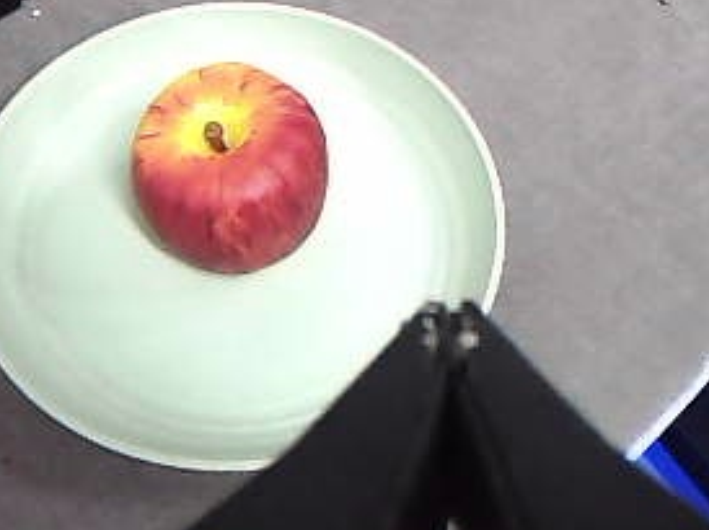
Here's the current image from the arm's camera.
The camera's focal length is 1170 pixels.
How wide does the apple near 231,143 measure? Answer in centimetres.
Answer:
7.0
